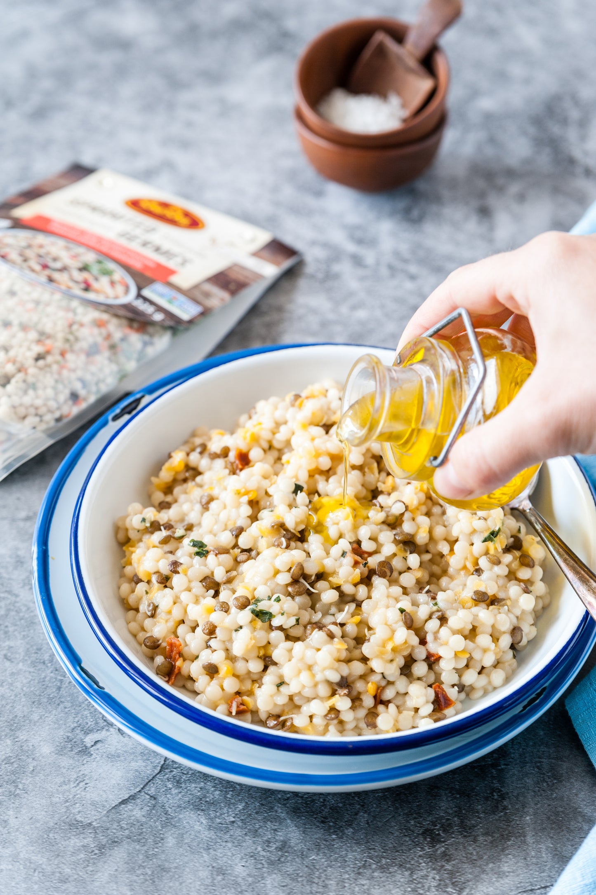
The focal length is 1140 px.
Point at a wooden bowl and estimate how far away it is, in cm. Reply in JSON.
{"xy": [337, 68], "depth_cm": 62.6}
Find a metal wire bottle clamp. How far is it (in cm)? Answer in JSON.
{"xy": [474, 385], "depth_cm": 35.7}
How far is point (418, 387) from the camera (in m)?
0.370
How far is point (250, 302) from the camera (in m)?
0.575
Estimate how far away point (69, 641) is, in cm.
38.5
